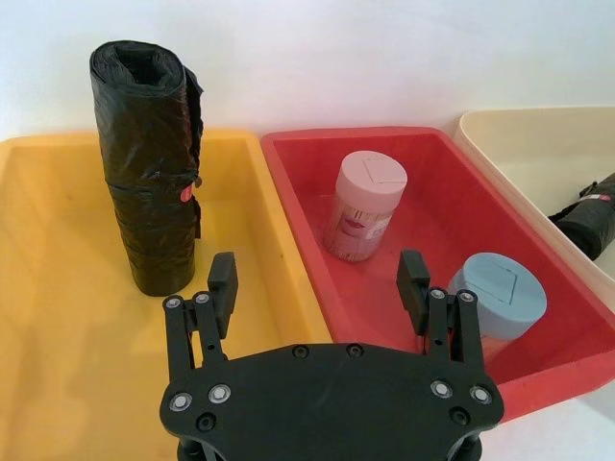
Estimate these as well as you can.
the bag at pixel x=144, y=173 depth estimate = 19.6 cm
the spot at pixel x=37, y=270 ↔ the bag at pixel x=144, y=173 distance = 13.7 cm
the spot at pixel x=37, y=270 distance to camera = 26.3 cm
